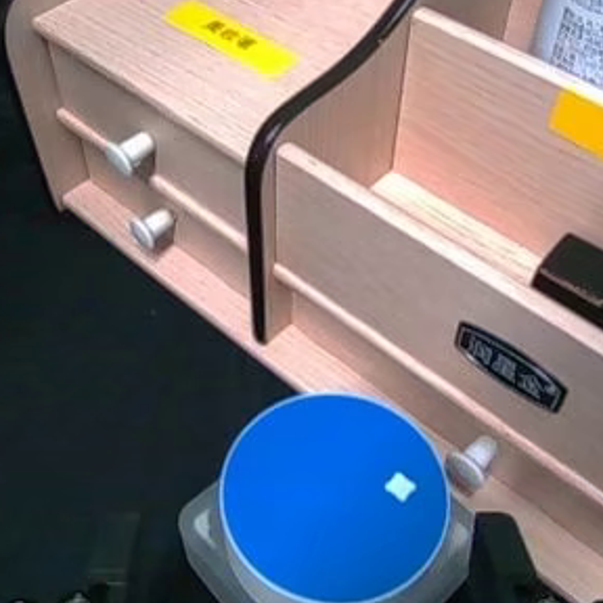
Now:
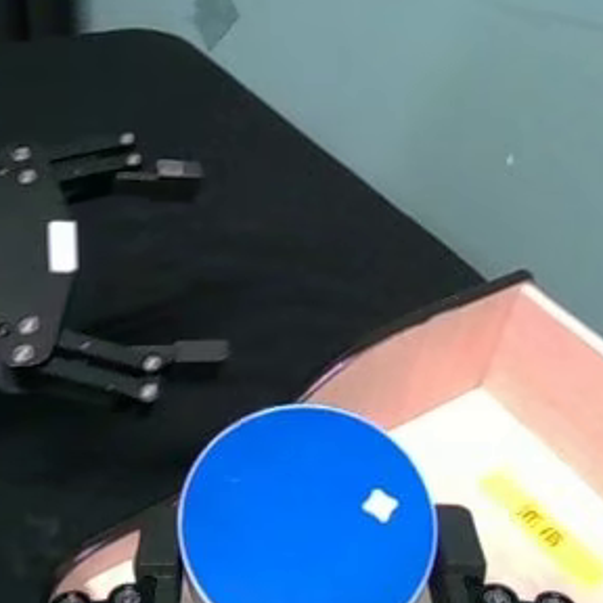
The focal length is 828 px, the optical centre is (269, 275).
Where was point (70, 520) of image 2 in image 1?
hidden
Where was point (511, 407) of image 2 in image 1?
out of view
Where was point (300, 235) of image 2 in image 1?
out of view
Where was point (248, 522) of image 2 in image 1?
moved
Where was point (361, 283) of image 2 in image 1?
out of view
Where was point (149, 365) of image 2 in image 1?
out of view
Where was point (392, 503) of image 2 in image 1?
moved
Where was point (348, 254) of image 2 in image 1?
out of view
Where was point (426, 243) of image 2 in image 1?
out of view
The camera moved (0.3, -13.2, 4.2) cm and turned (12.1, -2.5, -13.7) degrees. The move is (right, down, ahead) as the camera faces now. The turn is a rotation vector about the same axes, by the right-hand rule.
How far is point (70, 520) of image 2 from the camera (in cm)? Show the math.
In image 1: hidden, so can't triangulate
Depth by eye ~ 35.4 cm
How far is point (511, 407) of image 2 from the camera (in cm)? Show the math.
In image 1: out of view, so can't triangulate
Depth by eye ~ 31.8 cm
